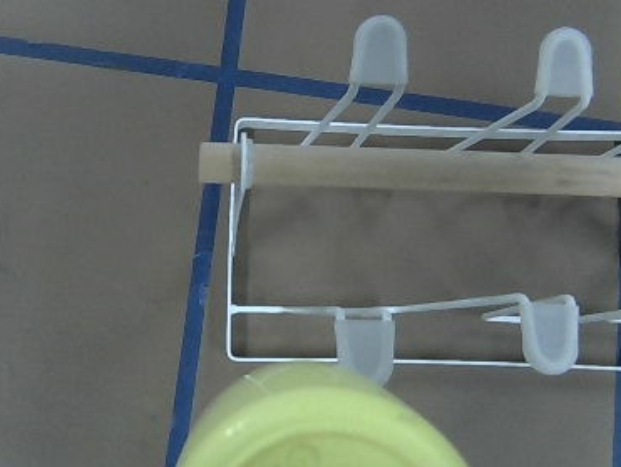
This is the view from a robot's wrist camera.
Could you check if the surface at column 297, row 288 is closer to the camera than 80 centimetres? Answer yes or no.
yes
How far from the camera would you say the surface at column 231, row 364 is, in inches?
16.3 inches
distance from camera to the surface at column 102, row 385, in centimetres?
40.5 centimetres
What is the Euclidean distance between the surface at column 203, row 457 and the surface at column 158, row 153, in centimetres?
31.4 centimetres
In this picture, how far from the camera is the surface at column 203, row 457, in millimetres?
134 millimetres
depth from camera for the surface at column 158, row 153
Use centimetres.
42.9 centimetres
